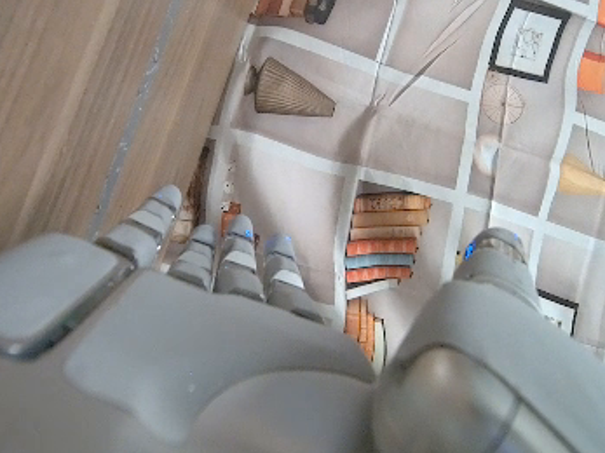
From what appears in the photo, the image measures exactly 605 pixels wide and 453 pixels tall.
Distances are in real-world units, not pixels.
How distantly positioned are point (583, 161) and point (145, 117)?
619mm

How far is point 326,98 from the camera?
21.94 inches

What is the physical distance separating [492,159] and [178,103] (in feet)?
1.46

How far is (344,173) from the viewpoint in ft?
1.85

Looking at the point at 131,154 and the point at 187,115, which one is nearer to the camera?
the point at 131,154

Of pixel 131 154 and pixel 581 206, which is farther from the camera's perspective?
pixel 581 206

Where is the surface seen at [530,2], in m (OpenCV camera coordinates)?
(0.344, -0.314, 0.587)

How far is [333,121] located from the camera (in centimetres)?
56.4

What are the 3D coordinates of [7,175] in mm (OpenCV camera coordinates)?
(-127, -21, 161)

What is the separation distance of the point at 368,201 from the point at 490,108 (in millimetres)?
225

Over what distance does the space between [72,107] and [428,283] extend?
493 mm

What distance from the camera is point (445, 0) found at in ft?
1.87

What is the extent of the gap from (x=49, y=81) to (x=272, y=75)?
399 mm

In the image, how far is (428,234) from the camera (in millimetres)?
556

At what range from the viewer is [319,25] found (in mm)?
546

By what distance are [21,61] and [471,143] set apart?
555mm

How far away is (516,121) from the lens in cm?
58.1

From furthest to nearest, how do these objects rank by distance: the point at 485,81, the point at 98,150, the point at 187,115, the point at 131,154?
the point at 485,81 > the point at 187,115 > the point at 131,154 > the point at 98,150

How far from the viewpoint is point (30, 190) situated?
17.9cm

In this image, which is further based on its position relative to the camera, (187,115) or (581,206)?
(581,206)

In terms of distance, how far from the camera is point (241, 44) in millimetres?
534

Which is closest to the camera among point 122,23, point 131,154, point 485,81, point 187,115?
point 122,23

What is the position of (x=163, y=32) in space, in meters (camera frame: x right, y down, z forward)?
(-0.101, -0.130, 0.269)
